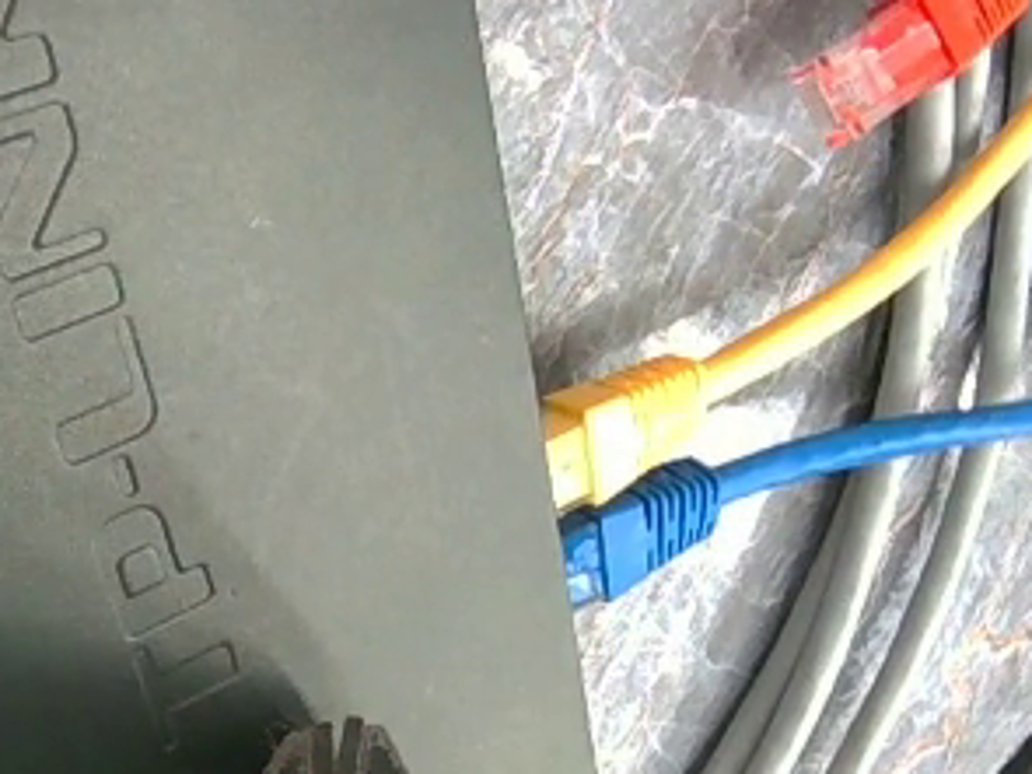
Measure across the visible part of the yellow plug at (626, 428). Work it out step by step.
Physical size ≈ 1.4 cm
Endpoints: (609, 378), (642, 474)
Size in pixels = √((642 - 609)² + (474 - 378)²) = 102 px
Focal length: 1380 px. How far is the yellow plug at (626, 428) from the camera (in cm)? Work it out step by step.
Depth = focal length · physical size / size in pixels = 1380 · 1.4 / 102 = 18.9 cm
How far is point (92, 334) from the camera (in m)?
0.124
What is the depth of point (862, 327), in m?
0.223
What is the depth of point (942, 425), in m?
0.216
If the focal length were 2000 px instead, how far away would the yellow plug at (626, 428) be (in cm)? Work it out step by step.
Depth = focal length · physical size / size in pixels = 2000 · 1.4 / 102 = 27.5 cm
